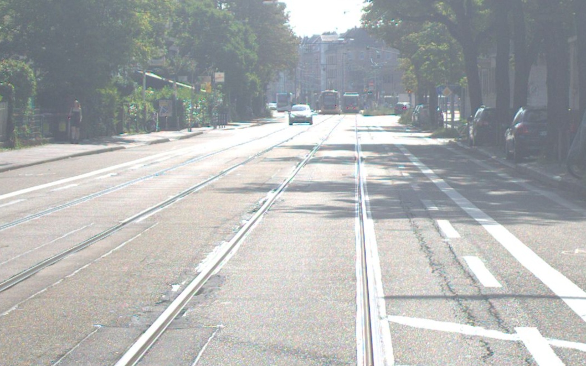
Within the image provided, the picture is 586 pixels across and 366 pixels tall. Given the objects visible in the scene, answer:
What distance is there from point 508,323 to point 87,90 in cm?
6676

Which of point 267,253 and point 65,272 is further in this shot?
point 267,253

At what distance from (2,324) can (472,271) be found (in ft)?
18.2

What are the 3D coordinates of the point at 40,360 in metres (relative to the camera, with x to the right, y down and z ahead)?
(-1.51, 1.05, 11.40)

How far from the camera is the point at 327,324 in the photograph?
1321 cm

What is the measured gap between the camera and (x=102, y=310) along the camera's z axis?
1424 centimetres

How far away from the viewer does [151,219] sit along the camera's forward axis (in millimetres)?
25631

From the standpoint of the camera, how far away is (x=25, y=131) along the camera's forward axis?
61102 mm

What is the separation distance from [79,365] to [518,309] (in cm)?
412

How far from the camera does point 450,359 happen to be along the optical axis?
11.6 metres

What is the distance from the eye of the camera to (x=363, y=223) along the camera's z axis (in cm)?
2447

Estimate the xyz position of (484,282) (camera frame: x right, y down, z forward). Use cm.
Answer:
(171, 88, 1692)

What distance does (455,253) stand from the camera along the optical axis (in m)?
19.7

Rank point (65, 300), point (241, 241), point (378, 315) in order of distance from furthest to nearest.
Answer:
1. point (241, 241)
2. point (65, 300)
3. point (378, 315)

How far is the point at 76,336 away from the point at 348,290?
3.74m

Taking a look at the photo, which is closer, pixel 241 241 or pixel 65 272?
pixel 65 272

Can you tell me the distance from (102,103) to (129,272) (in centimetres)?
6027

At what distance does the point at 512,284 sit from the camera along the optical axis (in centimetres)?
1618

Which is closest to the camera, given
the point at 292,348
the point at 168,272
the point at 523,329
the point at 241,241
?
the point at 292,348

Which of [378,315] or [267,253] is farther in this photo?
[267,253]

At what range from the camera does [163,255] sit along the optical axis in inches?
764

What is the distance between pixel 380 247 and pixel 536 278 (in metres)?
4.08

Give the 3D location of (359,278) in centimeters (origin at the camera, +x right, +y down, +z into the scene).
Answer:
(59, 85, 1695)
